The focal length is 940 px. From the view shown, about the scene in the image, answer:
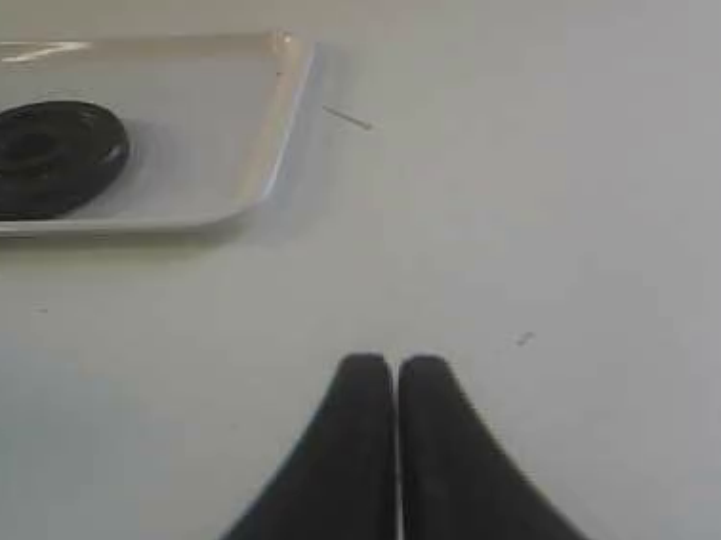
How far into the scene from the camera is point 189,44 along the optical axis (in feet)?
1.952

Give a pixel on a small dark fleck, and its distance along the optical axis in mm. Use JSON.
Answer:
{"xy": [348, 119], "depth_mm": 515}

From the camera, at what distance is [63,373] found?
383 millimetres

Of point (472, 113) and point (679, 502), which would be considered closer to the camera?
point (679, 502)

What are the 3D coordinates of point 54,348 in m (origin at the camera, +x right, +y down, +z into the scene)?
(-0.125, 0.031, 0.394)

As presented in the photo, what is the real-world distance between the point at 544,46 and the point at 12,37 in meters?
0.357

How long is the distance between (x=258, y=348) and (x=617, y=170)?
198mm

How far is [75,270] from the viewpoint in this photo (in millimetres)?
432

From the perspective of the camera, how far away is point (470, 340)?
37.6 centimetres

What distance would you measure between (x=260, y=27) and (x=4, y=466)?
355mm

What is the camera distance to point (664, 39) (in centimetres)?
55.6

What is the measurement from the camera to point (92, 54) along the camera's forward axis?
1.982ft

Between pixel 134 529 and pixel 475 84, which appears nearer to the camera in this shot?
pixel 134 529

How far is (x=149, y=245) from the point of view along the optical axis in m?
0.443

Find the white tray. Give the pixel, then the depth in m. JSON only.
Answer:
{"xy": [233, 132], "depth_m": 0.513}

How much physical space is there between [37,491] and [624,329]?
224mm

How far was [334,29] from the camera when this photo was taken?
1.979 feet

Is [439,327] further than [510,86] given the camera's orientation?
No

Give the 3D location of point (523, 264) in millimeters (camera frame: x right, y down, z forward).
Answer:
(71, -3, 408)
